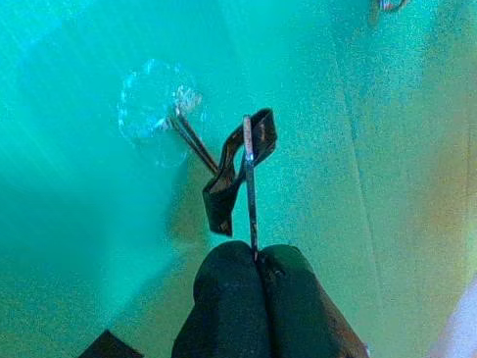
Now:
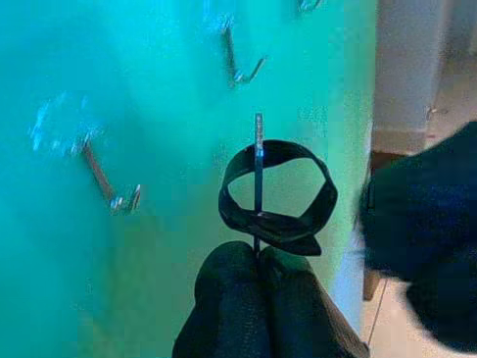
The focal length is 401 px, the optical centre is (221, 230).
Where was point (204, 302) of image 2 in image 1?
on the gripper
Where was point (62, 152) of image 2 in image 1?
moved
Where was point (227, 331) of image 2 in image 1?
on the gripper
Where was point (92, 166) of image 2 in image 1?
moved
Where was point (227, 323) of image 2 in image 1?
on the gripper
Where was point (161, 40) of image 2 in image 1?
out of view
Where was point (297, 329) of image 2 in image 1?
on the gripper
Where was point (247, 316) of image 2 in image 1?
on the gripper
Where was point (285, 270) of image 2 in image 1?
on the gripper
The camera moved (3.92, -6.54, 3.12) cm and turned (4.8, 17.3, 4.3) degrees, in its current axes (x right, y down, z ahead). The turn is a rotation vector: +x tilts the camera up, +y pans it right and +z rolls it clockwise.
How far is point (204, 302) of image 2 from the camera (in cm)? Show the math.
In image 1: it moves with the camera, so can't triangulate
Depth ≈ 7.4 cm
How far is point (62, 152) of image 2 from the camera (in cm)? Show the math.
In image 1: it moved, so can't triangulate
Depth ≈ 9.8 cm
